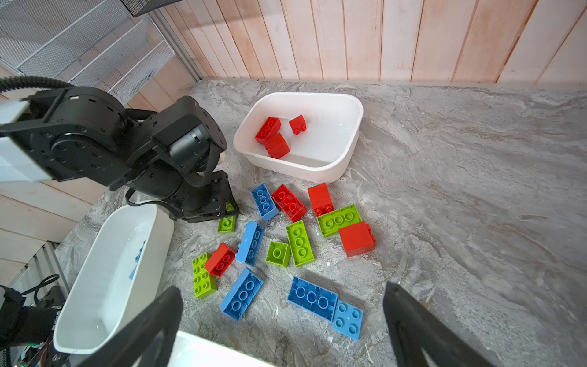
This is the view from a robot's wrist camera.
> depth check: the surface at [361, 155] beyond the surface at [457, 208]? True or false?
true
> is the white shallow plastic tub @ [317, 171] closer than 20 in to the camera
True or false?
true
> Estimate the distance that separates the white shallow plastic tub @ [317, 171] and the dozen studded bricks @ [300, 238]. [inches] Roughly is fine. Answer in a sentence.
Measured point to point, the white shallow plastic tub @ [317, 171] and the dozen studded bricks @ [300, 238] are 4 in apart.
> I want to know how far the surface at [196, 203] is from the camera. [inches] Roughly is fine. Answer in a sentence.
Measured from the camera, the surface at [196, 203] is 12 in away.
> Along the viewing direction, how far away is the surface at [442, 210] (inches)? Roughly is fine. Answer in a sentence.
In this image, the depth of the surface at [442, 210] is roughly 11 in.
